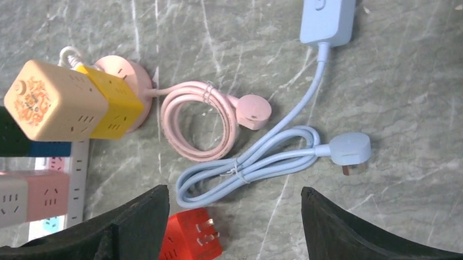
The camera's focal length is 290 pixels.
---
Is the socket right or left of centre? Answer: left
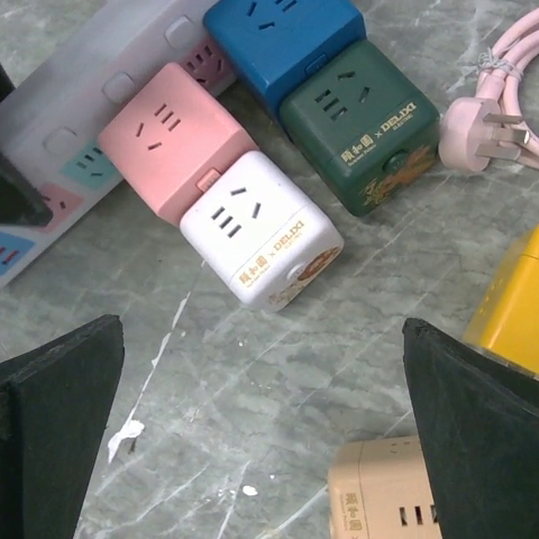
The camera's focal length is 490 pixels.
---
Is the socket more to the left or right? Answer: right
